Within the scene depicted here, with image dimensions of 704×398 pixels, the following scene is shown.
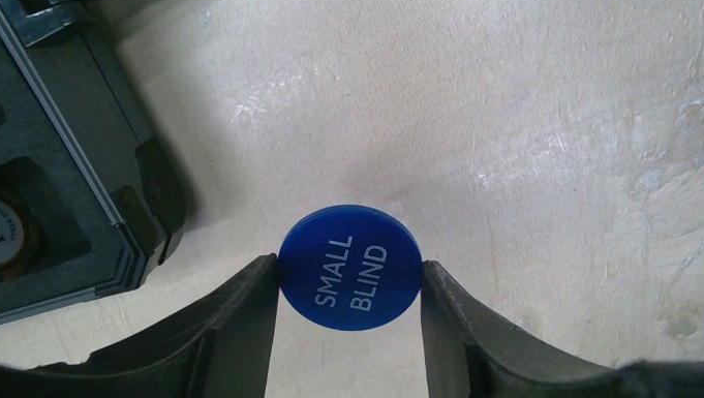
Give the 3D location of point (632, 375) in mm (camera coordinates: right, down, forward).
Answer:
(21, 13, 32)

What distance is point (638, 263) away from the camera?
0.196 meters

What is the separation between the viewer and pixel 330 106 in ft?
0.615

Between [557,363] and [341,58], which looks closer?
[557,363]

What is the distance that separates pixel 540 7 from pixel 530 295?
127 mm

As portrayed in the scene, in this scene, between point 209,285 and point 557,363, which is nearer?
point 557,363

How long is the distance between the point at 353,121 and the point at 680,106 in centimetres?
13.1

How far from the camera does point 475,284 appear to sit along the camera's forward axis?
0.211 m

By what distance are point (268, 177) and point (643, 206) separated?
0.542 feet

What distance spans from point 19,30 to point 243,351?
0.400 feet

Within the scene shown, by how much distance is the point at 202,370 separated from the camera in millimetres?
75

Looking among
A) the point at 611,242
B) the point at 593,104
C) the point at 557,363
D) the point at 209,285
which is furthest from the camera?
the point at 209,285

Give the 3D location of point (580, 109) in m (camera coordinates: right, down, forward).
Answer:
(0.092, -0.036, 0.174)

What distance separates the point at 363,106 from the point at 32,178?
0.136m

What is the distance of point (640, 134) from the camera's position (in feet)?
0.574

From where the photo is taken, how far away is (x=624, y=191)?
185mm

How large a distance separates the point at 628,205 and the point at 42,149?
0.743ft

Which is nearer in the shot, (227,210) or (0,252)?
(0,252)

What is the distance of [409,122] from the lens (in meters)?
0.185

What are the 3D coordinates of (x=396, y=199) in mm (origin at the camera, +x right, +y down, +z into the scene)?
(20, 0, 199)

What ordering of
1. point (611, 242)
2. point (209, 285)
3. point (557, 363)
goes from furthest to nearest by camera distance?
point (209, 285), point (611, 242), point (557, 363)

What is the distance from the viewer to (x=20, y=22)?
0.138m

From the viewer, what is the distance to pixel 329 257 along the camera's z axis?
141 millimetres
